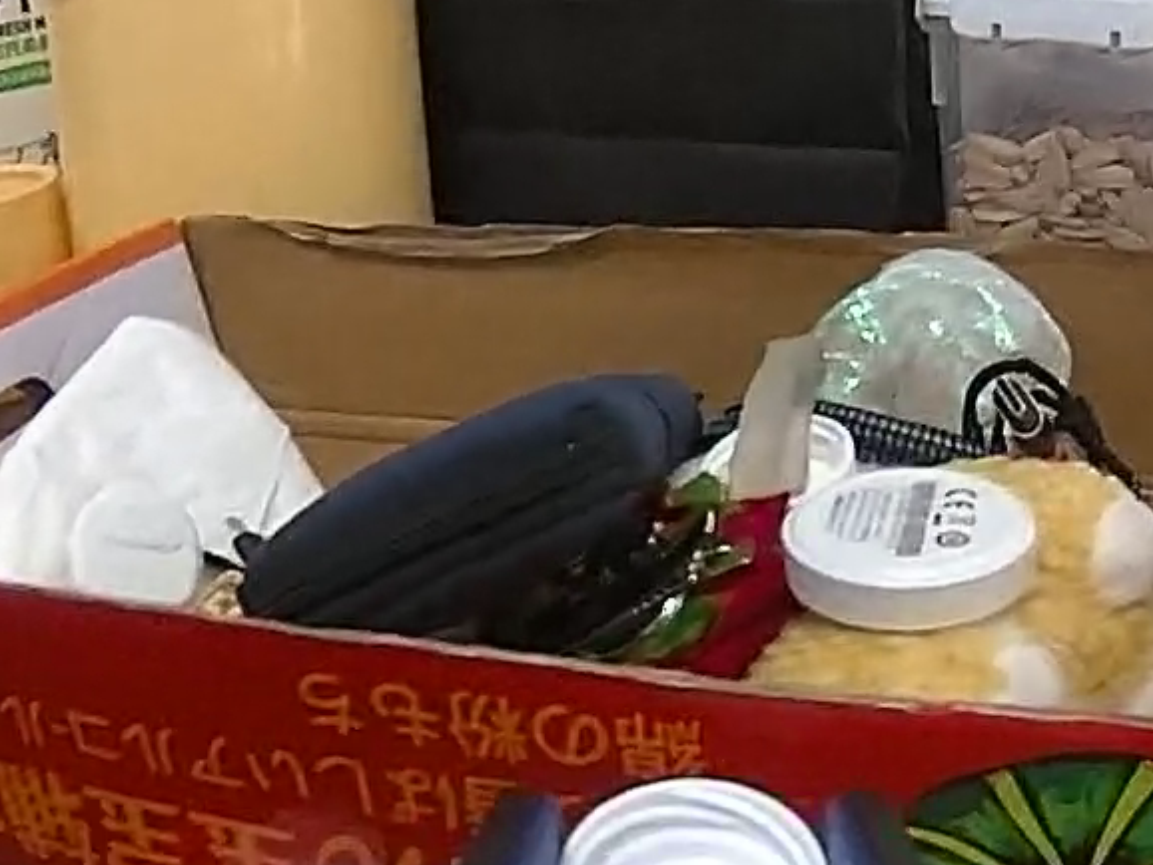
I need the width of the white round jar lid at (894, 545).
3.9 cm
